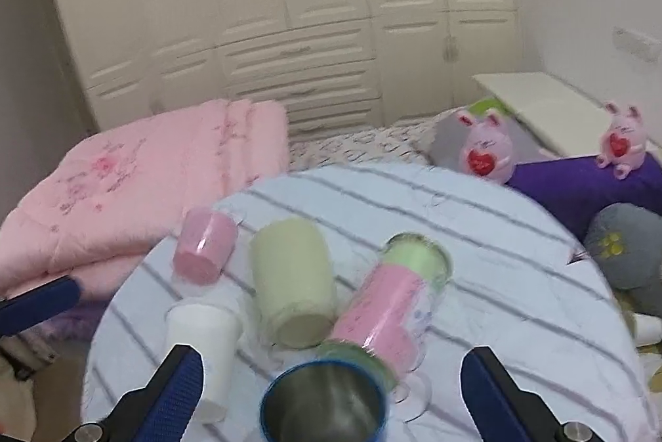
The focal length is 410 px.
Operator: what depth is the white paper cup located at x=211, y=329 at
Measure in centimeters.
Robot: approximately 31.6 centimeters
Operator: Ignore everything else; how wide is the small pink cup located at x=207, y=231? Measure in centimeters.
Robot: approximately 6.3 centimeters
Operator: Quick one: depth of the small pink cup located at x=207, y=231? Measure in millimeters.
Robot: approximately 437 millimeters
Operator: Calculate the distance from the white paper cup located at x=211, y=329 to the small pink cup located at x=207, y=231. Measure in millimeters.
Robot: approximately 153 millimeters
